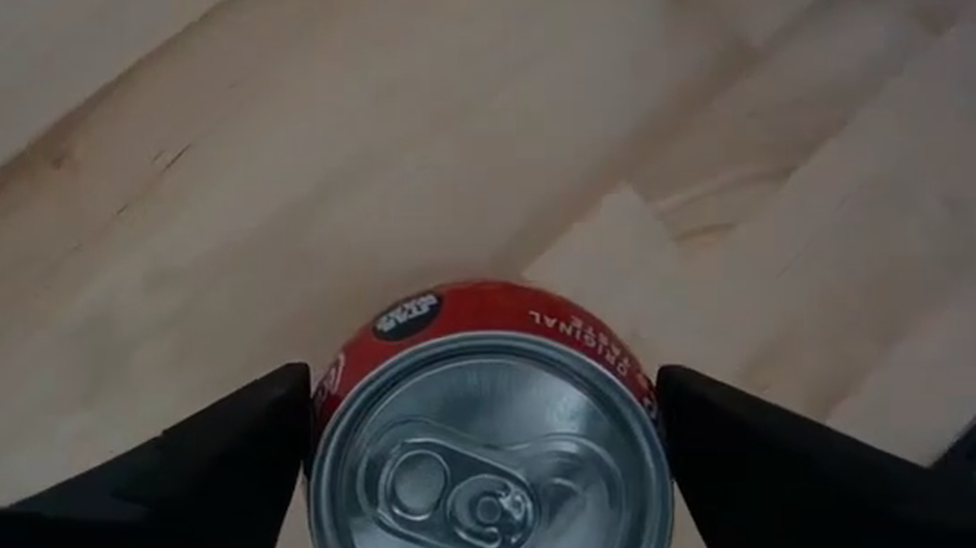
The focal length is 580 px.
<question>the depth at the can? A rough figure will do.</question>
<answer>I'd estimate 9 centimeters.</answer>
